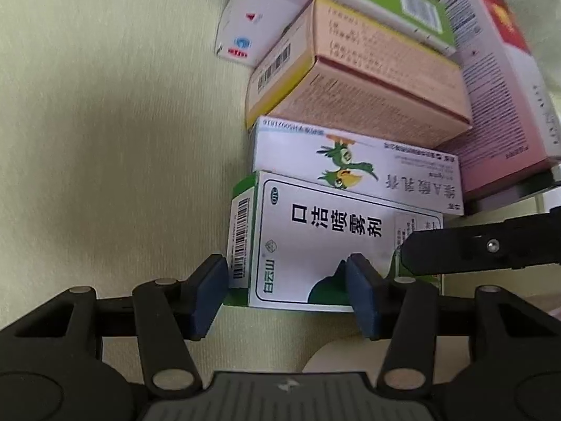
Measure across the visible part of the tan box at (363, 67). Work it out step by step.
Physical span ≈ 5.9 cm
Opposite edges: (356, 132), (369, 18)
Span in the image = √((369 - 356)² + (132 - 18)²) = 115 px
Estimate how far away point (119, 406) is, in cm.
4.9
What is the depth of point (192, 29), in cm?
23.0
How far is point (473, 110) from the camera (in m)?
0.223
